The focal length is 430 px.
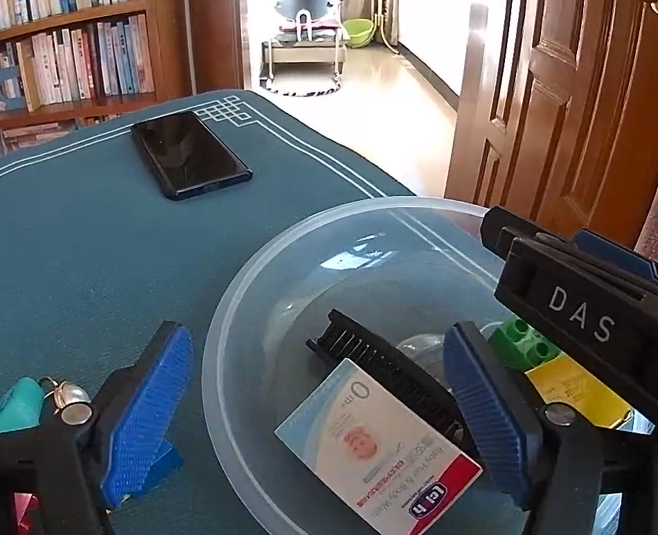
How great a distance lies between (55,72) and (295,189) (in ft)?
3.266

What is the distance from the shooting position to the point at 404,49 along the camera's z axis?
3.851 metres

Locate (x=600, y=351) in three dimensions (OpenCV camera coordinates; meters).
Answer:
(0.061, 0.021, 0.082)

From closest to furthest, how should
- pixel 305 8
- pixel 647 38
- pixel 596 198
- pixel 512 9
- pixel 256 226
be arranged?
pixel 256 226
pixel 647 38
pixel 596 198
pixel 512 9
pixel 305 8

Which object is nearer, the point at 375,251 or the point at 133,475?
the point at 133,475

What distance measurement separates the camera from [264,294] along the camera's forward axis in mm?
222

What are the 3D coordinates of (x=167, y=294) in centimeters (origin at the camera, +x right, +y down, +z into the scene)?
(-9.9, 1.8, 25.0)

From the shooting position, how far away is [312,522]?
0.153m

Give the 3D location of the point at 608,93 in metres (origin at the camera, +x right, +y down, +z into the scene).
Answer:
(0.490, -0.283, 0.575)

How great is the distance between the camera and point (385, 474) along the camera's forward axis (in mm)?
151

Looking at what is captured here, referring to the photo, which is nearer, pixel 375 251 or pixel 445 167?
pixel 375 251

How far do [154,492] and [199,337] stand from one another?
0.092 metres

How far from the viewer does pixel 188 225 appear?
302 mm

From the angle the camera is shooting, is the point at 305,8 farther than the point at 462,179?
Yes

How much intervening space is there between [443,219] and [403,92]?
9.738 ft

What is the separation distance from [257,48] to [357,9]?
2002 mm

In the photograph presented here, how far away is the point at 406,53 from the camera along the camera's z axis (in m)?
3.792

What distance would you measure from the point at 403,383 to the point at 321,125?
2.369 meters

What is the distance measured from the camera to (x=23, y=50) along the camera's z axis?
0.798 metres

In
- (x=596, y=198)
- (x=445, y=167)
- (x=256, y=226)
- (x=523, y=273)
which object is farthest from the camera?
(x=445, y=167)

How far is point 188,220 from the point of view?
308 millimetres

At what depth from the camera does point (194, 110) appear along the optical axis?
46.5 centimetres

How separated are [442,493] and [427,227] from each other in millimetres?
167
